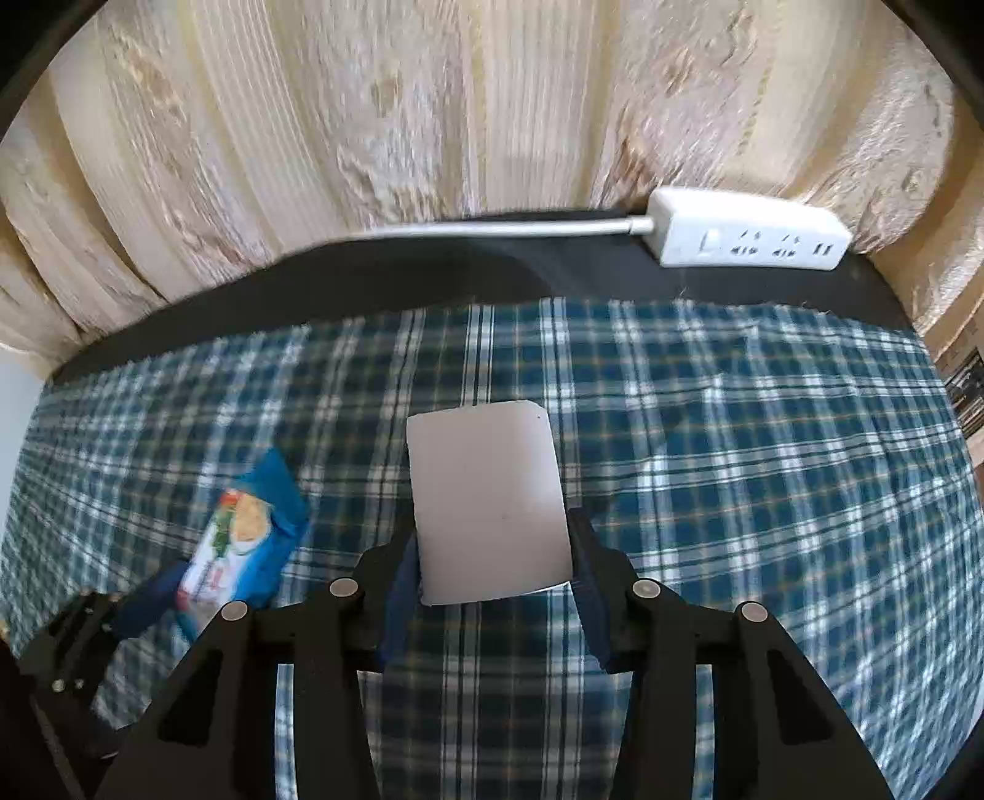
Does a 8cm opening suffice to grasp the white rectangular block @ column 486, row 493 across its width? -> yes
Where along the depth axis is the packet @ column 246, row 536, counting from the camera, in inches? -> Somewhere near 5.1in.
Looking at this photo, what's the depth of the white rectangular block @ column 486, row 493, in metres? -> Roughly 0.105m.
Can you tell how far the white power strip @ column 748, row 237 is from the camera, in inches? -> About 7.3in from the camera.
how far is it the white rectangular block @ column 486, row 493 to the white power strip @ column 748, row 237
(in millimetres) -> roughly 234mm
